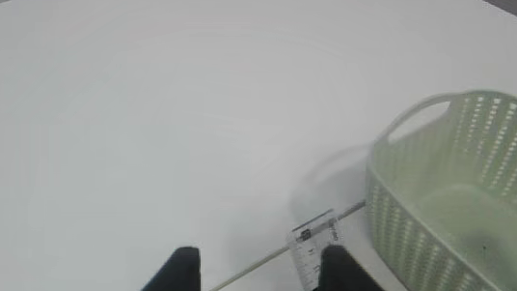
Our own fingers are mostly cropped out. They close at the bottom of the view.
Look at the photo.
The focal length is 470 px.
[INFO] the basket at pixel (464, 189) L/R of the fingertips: Right.
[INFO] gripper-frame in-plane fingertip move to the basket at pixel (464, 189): 0.186 metres to the right; 0.109 metres down.
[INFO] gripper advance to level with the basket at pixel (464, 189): 0.287 metres.
